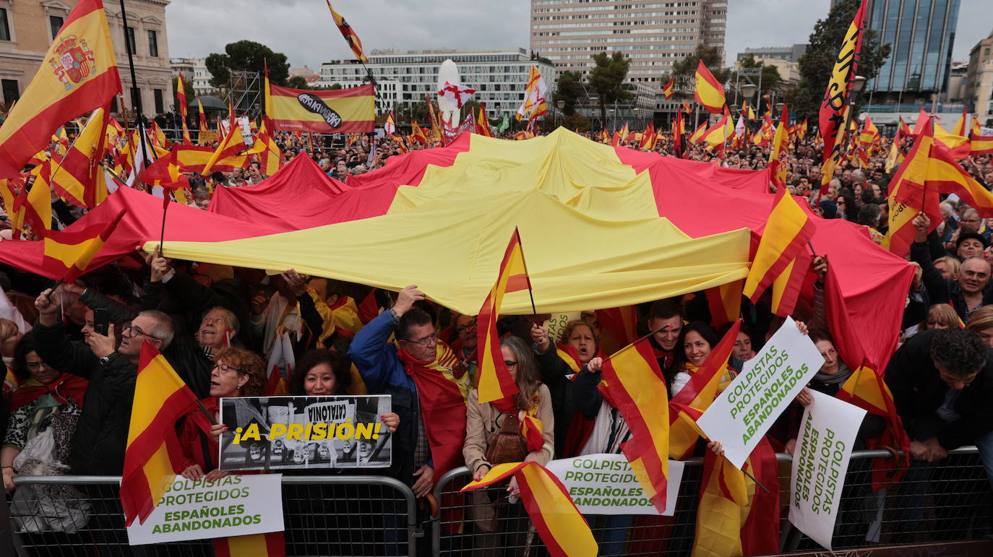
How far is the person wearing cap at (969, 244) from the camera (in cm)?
608.8
